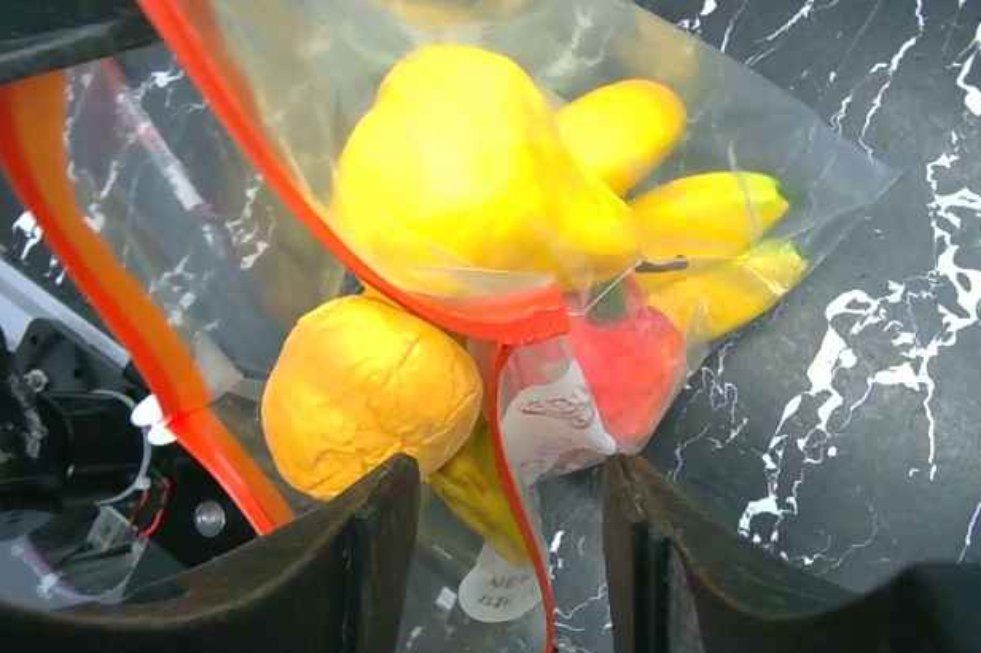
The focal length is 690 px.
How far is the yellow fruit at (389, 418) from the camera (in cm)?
18.2
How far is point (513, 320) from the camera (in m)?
0.171
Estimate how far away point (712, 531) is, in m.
0.098
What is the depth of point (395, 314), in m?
0.179
